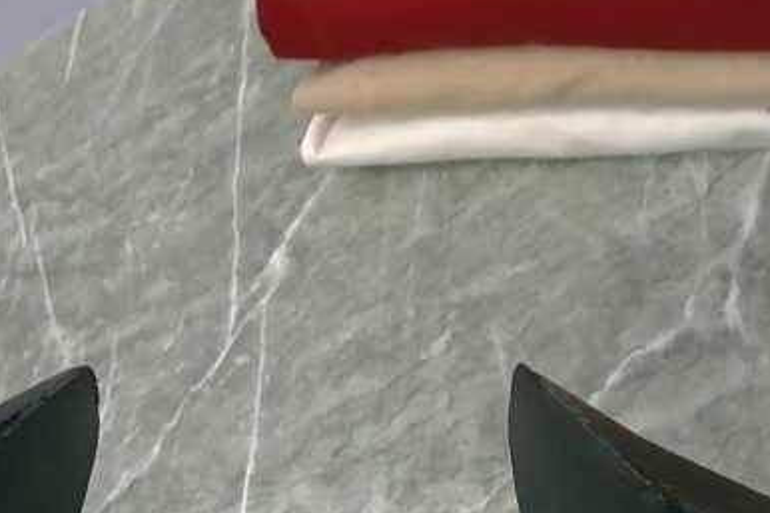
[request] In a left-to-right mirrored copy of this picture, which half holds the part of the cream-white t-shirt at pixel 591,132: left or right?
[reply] Left
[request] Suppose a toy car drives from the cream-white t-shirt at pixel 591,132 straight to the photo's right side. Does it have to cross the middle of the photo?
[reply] No
